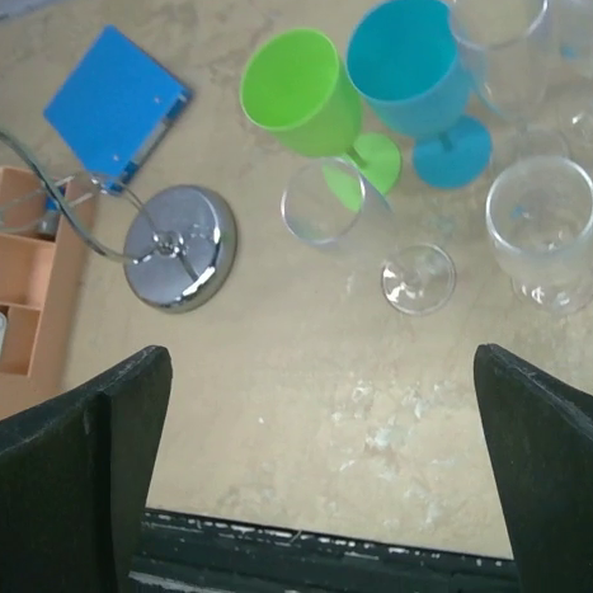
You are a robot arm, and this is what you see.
The blue cup seen at (409, 75) sits 0.348 m from the gripper's fingertips.
The depth at the green cup seen at (288, 92) is 0.437 m.
To grasp the green cup seen at (288, 92), the jaws have to slide left.
